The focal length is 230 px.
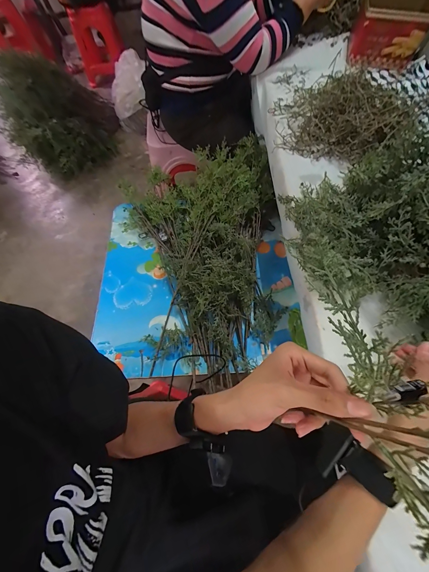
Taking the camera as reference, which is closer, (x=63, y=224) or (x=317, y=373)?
(x=317, y=373)

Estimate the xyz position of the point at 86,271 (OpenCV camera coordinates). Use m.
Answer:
(-0.732, -0.085, 1.325)

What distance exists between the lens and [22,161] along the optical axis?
5.307ft

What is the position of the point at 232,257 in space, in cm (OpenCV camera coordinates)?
(5.0, -7.7, 63.4)

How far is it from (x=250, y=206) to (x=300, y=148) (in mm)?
190

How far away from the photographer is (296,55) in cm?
76.0

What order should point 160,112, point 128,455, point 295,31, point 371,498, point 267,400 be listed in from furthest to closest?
point 160,112, point 295,31, point 128,455, point 371,498, point 267,400

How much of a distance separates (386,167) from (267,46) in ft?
1.891

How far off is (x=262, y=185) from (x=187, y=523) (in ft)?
2.703

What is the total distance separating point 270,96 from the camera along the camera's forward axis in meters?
0.729

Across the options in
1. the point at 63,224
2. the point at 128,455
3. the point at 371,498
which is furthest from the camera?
the point at 63,224

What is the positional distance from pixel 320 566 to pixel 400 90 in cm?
105.6

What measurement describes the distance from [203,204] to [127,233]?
27.8 centimetres

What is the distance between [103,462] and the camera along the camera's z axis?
0.319 meters

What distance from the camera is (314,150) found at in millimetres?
598

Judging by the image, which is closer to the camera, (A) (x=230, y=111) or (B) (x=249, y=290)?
(B) (x=249, y=290)

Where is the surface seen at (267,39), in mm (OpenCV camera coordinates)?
(151, -708, 664)

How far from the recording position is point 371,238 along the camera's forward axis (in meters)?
0.414

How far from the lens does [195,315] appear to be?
0.597 metres

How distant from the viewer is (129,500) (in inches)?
13.28

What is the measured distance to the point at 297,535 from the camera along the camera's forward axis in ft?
0.830

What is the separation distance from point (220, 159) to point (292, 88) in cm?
29.3

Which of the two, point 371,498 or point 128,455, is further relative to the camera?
point 128,455
